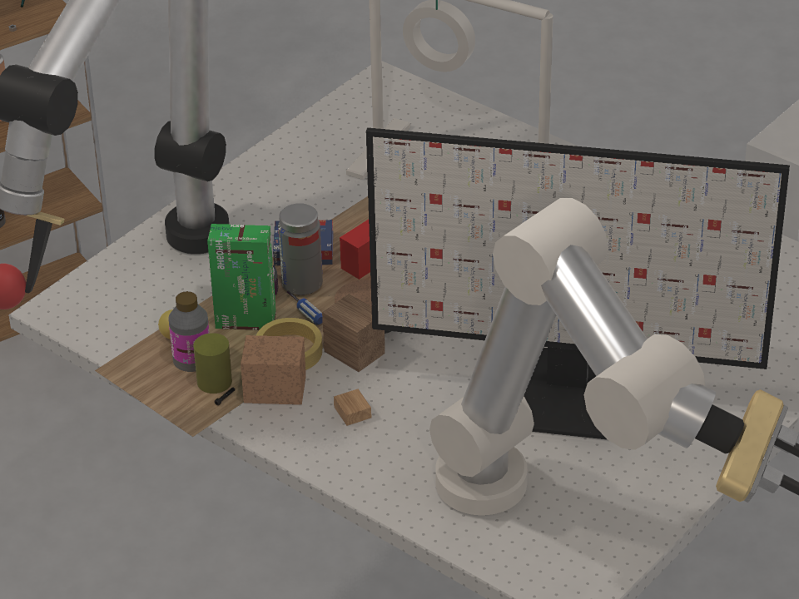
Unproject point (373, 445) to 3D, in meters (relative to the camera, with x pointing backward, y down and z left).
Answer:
(-3.091, 0.198, 0.036)

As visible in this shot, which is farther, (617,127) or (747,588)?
(617,127)

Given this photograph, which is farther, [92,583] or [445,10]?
[92,583]

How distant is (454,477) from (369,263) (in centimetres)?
48.9

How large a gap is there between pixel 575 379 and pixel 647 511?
249mm

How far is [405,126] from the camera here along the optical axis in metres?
3.65

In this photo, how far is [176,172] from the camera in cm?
335.8

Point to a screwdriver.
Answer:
[308,309]

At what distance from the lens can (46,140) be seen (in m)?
2.88

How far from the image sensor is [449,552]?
2.93 metres

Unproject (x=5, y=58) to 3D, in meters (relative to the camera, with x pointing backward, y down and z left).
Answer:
(-5.368, -0.567, 0.927)

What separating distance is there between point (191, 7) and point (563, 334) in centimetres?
69.7

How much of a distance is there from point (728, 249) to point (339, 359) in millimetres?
599

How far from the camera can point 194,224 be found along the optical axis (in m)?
3.41

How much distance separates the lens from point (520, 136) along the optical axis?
3.65 m

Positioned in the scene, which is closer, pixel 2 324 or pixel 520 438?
pixel 520 438

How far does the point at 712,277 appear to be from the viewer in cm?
298.6

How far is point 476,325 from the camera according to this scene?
10.201ft
